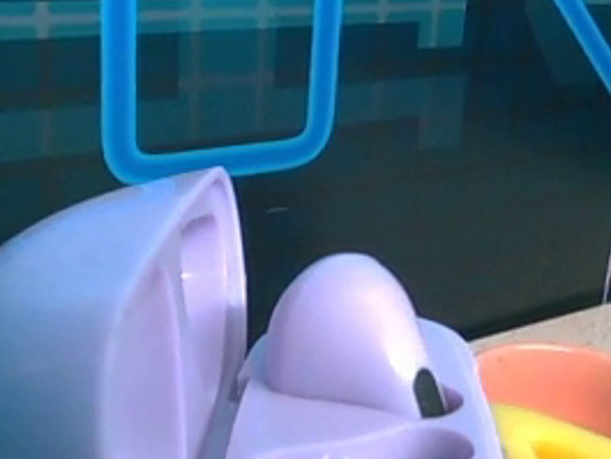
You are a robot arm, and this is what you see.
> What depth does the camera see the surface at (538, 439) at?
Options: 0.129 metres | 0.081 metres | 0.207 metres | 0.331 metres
0.081 metres
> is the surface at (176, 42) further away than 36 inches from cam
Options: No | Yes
No
